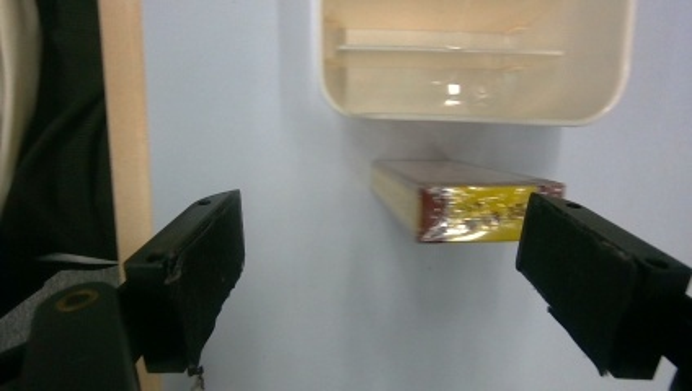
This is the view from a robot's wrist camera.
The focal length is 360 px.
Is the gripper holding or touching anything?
No, its jaws are open and nothing appears to be held between them.
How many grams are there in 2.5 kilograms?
2500 grams
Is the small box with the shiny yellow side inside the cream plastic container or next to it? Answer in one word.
Next
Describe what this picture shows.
Two black gripper jaws are open above a pale surface with a small brown and shiny yellow box and a cream plastic container on it.
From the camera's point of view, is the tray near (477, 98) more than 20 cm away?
yep
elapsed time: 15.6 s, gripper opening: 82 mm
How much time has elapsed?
15.6 s
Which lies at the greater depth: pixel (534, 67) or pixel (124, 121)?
pixel (124, 121)
